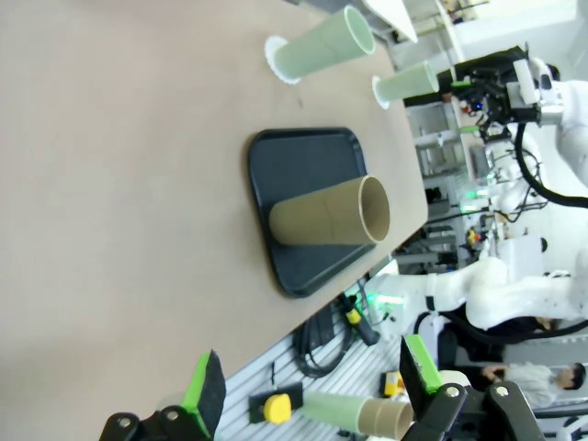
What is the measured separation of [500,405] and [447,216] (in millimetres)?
2352

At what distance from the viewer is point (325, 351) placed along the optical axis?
2.595 ft

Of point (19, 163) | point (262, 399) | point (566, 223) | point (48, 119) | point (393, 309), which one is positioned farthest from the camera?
point (566, 223)

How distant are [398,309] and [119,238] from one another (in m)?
0.826

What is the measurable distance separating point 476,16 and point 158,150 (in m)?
4.098

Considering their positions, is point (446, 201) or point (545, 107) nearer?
point (545, 107)

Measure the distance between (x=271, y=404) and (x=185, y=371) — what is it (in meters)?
0.313

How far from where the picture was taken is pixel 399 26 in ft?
3.962

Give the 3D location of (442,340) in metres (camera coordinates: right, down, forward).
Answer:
(1.080, 0.833, 2.166)

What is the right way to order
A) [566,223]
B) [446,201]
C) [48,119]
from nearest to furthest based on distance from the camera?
1. [48,119]
2. [446,201]
3. [566,223]

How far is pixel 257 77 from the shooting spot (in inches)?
19.79

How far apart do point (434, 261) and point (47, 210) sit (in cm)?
240.2

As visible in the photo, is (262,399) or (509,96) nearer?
(509,96)

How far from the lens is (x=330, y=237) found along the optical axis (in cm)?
42.0

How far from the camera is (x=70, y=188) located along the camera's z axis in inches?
10.99

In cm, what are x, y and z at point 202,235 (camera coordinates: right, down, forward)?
(-11.1, 1.2, 39.9)

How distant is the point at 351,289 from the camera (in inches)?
35.29

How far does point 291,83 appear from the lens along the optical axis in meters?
0.567

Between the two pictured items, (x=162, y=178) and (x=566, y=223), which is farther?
(x=566, y=223)

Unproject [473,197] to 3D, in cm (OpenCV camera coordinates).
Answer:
(140.6, -21.5, 234.9)

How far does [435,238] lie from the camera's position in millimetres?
2499

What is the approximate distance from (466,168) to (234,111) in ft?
7.850

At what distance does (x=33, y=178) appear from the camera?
0.249m
